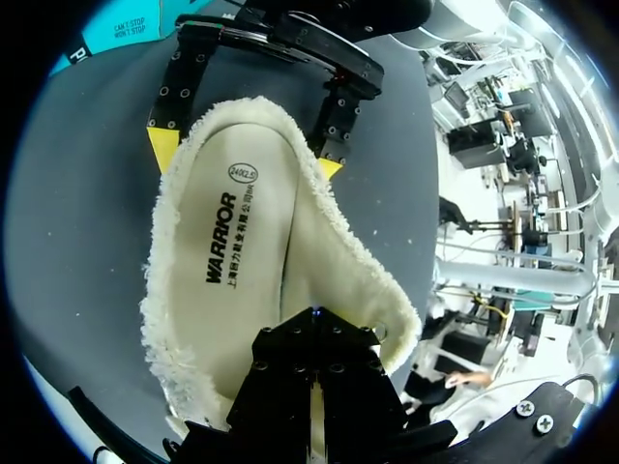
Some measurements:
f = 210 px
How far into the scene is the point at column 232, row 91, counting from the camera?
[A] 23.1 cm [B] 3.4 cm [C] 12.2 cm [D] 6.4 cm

[C]

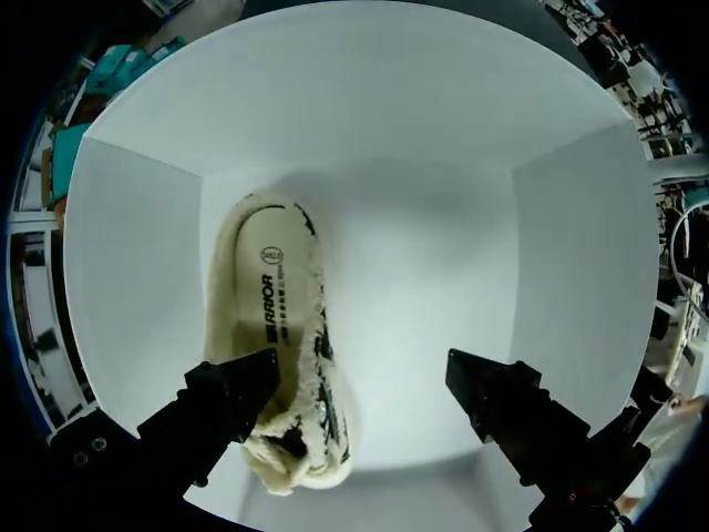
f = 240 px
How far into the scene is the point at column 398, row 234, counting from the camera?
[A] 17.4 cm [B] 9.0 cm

[A]

